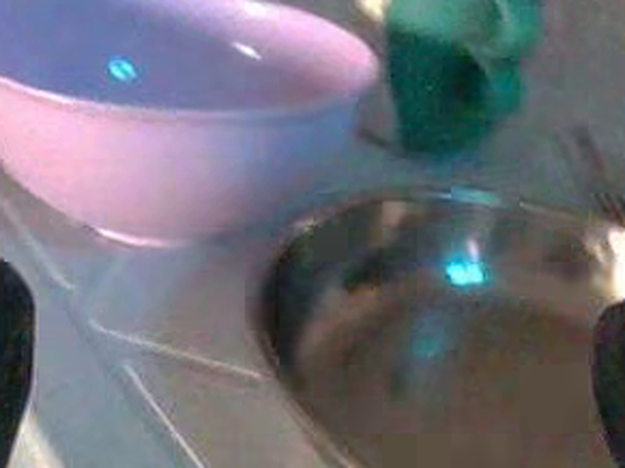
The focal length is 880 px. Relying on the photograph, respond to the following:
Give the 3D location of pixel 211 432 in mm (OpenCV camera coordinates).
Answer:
(-26, 50, 217)

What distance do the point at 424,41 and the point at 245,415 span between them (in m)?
0.20

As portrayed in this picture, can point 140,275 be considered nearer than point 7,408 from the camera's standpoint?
No

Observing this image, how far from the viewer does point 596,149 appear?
426 millimetres

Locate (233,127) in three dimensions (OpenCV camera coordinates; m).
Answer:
(-0.022, -0.029, 0.235)

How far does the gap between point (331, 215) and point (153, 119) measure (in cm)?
6.8

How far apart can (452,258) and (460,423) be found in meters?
0.07

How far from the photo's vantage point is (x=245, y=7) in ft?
1.17

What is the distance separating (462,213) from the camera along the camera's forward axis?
0.944ft

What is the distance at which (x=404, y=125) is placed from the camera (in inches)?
15.35

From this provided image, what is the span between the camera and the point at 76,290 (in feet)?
0.86

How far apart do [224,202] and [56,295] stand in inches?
2.29

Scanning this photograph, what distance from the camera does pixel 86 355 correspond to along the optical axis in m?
0.24

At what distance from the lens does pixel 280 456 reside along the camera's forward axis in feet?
0.70

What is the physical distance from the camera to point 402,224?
0.28m

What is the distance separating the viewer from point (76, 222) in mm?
299

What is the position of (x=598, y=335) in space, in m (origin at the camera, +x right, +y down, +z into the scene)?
(0.033, 0.012, 0.103)

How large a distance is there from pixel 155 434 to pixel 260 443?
0.087ft

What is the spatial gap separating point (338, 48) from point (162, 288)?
0.12 meters
